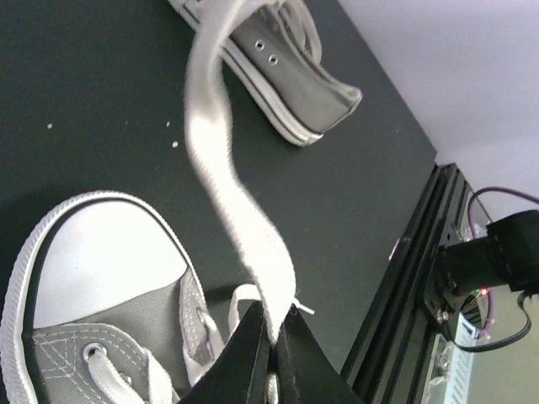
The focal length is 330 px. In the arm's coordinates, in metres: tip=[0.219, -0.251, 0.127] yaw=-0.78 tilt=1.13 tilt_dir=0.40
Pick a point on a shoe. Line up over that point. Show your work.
Shoe: at (274, 46)
Spot straight below the gripper: (168, 345)
Offset right in the picture ≈ 0.050 m
Offset up in the picture ≈ 0.252 m
Picture right, in the arm's axes = (cos(yaw), sin(yaw)) = (cos(-0.78), sin(-0.78)) = (0.711, -0.703)
Picture up, in the arm's axes = (-sin(yaw), cos(yaw)) = (0.703, 0.711)
Move = offset right * picture right + offset up * picture up = 0.050 * (0.711, -0.703) + 0.252 * (0.703, 0.711) = (0.213, 0.144) m
Goal = tip + move = (0.219, -0.251) + (0.213, 0.144) = (0.432, -0.107) m
Distance to move = sqrt(0.213^2 + 0.144^2) = 0.257 m
Lined up already (within 0.02 m)? 0.257 >= 0.02, so no
